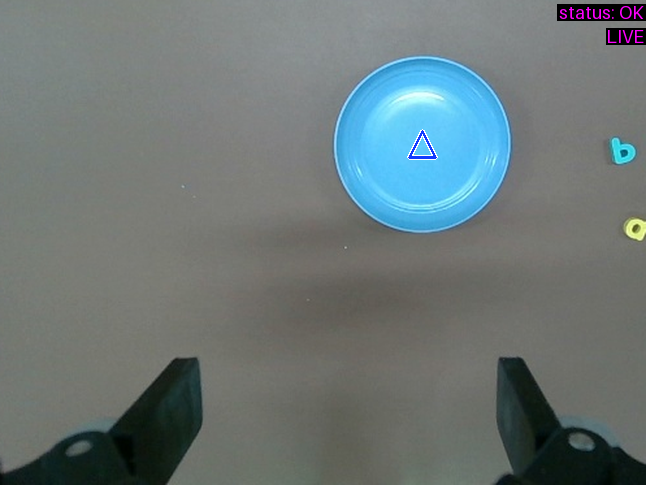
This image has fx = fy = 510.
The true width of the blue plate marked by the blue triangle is 19.7cm.
